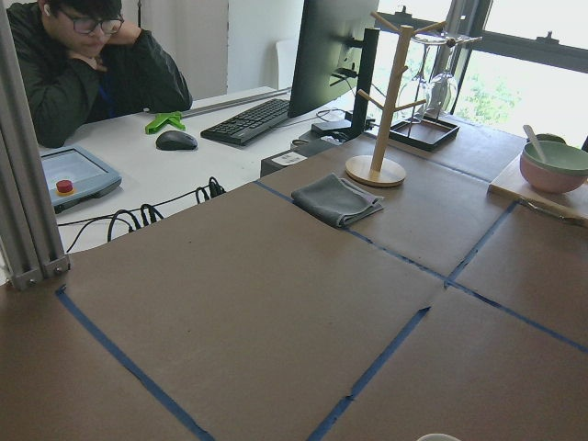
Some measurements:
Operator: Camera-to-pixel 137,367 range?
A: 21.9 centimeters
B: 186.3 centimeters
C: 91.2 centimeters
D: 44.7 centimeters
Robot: D
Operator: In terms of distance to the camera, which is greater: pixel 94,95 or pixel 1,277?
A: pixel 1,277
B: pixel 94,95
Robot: B
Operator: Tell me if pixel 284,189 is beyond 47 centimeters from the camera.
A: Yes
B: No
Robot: A
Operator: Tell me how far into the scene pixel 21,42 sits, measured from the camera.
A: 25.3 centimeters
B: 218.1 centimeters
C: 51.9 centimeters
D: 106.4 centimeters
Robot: D
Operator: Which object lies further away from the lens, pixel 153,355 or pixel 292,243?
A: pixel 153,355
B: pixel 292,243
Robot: B
